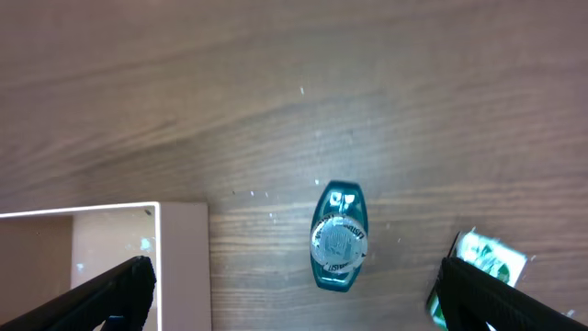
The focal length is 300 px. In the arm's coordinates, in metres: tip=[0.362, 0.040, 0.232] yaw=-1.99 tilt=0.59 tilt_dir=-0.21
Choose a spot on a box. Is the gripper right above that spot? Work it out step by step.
Box: pixel (66, 244)
Going straight down, the gripper lands at: (308, 246)
Gap right in the image ≈ -0.316 m
Gap up in the image ≈ -0.026 m
Image right, in the arm's axes = (cos(yaw), sin(yaw)) = (cos(-1.99), sin(-1.99)) = (-0.407, -0.913)
Image up, in the arm's axes = (-sin(yaw), cos(yaw)) = (0.913, -0.407)
Move = gap right * image right + gap up * image up = -0.316 * (-0.407, -0.913) + (-0.026) * (0.913, -0.407) = (0.105, 0.299) m
Target = tip + move = (0.362, 0.040) + (0.105, 0.299) = (0.467, 0.339) m
Length of the move = sqrt(0.105^2 + 0.299^2) = 0.317 m
Lined up (within 0.02 m)? 0.317 >= 0.02, so no
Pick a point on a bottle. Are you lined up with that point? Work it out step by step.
Bottle: pixel (340, 219)
Going straight down, the gripper lands at: (308, 246)
Gap right in the image ≈ 0.017 m
Gap up in the image ≈ 0.015 m
Image right, in the arm's axes = (cos(yaw), sin(yaw)) = (cos(-1.99), sin(-1.99)) = (-0.407, -0.913)
Image up, in the arm's axes = (-sin(yaw), cos(yaw)) = (0.913, -0.407)
Move = gap right * image right + gap up * image up = 0.017 * (-0.407, -0.913) + 0.015 * (0.913, -0.407) = (0.007, -0.022) m
Target = tip + move = (0.362, 0.040) + (0.007, -0.022) = (0.369, 0.018) m
Length of the move = sqrt(0.007^2 + (-0.022)^2) = 0.023 m
Lined up (within 0.02 m)? 0.023 >= 0.02, so no
